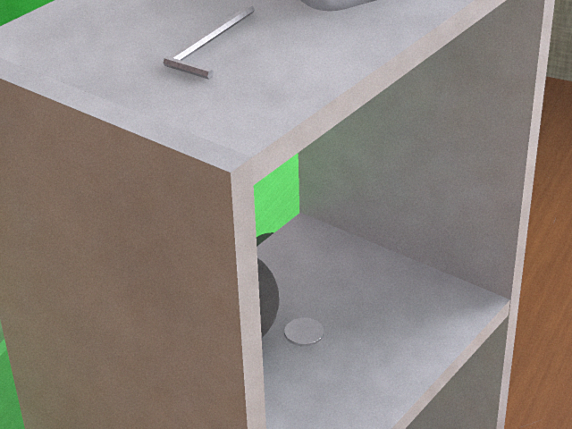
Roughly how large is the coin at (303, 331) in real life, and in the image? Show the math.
True size: about 2.3 cm
Opposite edges: (284, 331), (323, 331)
Size in the image = 323 - 284 = 39 px
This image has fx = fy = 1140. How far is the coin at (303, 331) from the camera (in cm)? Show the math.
Depth = focal length * true size / size in the image = 1140 * 2.3 / 39 = 67.2 cm
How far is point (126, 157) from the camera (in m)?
0.426
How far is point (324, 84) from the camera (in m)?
0.442
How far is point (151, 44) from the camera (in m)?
0.474
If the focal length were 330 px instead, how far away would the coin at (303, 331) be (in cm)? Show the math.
Depth = focal length * true size / size in the image = 330 * 2.3 / 39 = 19.5 cm
